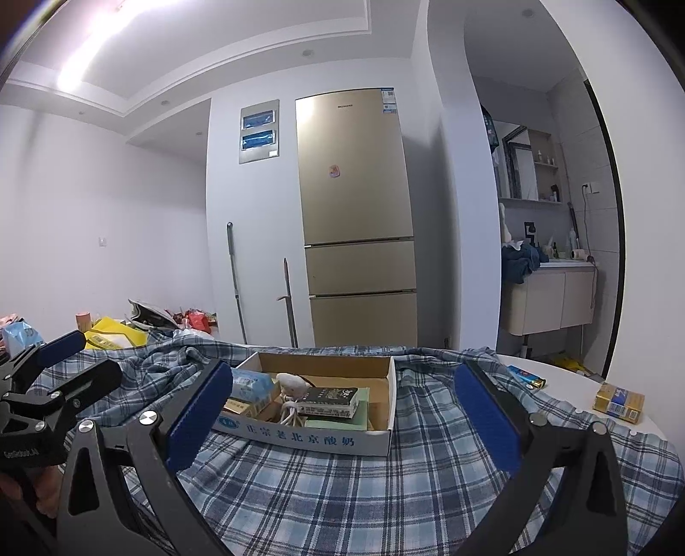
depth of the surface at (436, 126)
1.312 meters
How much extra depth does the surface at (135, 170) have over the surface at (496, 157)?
0.804 meters
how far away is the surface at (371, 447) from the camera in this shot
0.236 meters
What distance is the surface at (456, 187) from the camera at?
1.197 meters
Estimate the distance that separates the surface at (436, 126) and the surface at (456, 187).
0.476 meters
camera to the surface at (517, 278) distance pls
1.188 meters
